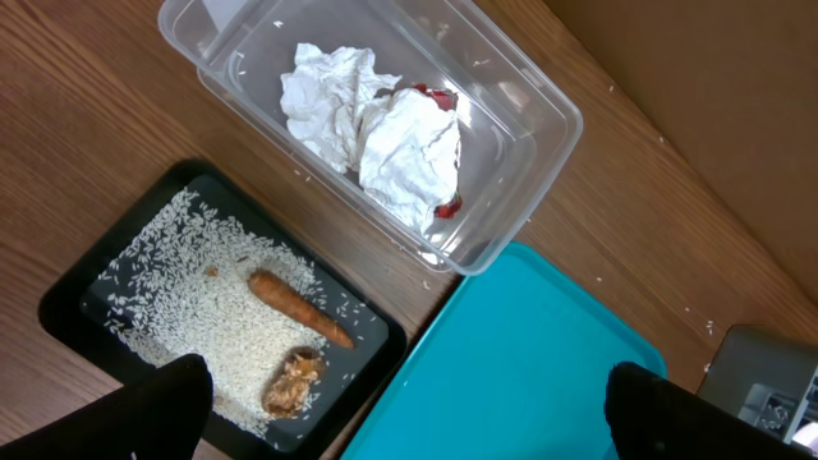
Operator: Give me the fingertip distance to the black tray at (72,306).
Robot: 0.401 m.
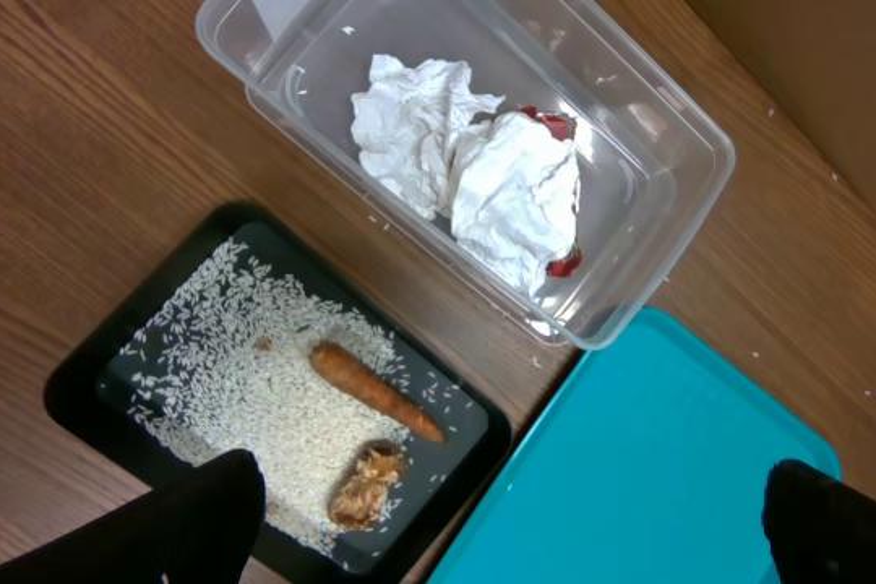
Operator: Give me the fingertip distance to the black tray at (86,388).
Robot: 0.401 m.
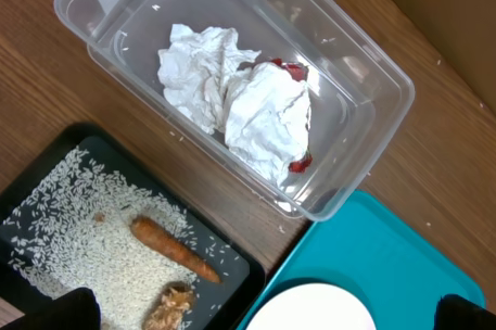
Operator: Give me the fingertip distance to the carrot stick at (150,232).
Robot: 0.316 m.
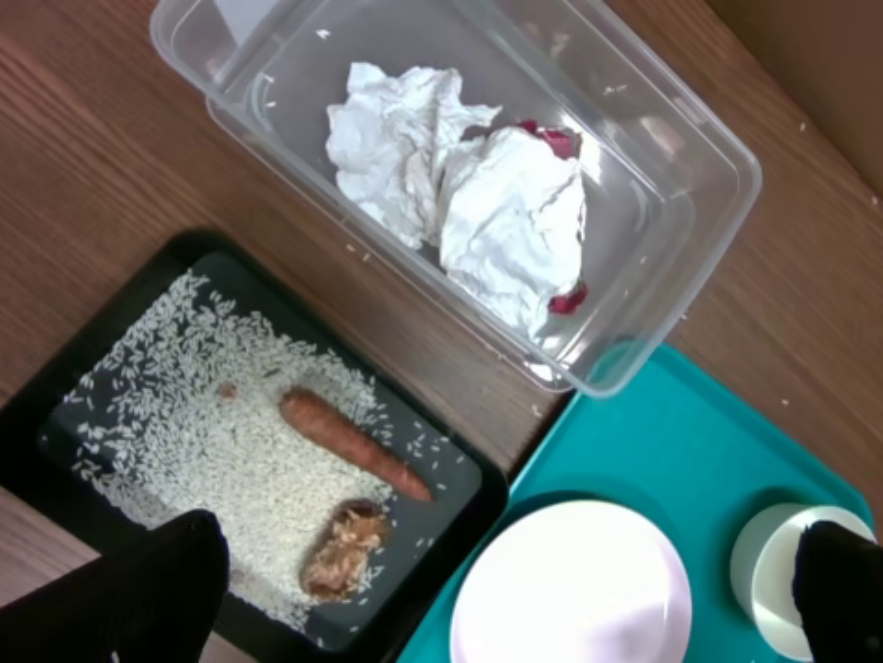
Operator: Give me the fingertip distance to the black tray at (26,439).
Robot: 0.401 m.
